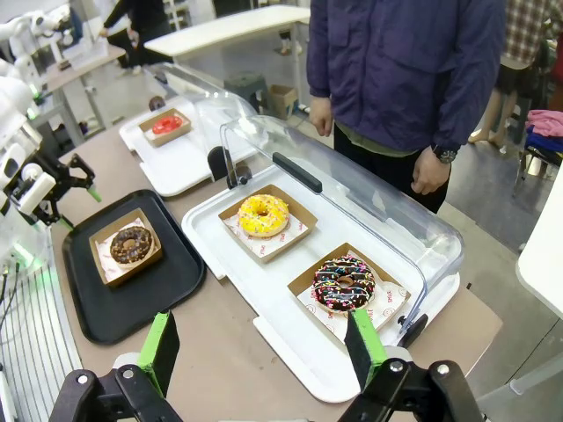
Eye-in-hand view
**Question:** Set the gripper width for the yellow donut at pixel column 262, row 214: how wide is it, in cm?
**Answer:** The breadth of the yellow donut at pixel column 262, row 214 is about 9 centimetres.

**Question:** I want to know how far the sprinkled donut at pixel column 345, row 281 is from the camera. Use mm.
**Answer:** The distance from the camera to the sprinkled donut at pixel column 345, row 281 is 458 millimetres.

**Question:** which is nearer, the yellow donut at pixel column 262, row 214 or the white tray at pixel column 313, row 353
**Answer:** Comparing the yellow donut at pixel column 262, row 214 with the white tray at pixel column 313, row 353, the nearer to the camera is the white tray.

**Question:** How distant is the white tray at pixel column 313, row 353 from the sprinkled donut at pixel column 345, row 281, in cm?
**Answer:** The vector from the sprinkled donut at pixel column 345, row 281 to the white tray at pixel column 313, row 353 has a length of 12 centimetres.

